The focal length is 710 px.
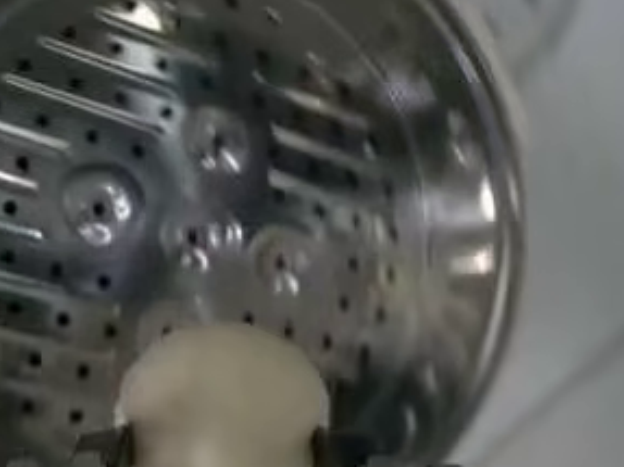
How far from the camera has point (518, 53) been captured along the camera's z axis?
2.080 ft

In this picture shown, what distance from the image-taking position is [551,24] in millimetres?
648

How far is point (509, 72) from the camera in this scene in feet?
2.07

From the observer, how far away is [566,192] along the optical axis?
0.65 metres

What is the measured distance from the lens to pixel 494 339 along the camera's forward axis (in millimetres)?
359

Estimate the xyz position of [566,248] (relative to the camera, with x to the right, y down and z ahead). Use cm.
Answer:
(21.2, 1.4, 65.3)

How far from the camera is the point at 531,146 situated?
638mm

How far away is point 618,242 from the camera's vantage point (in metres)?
0.68

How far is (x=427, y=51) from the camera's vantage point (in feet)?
1.16

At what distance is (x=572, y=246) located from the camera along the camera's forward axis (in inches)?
25.83
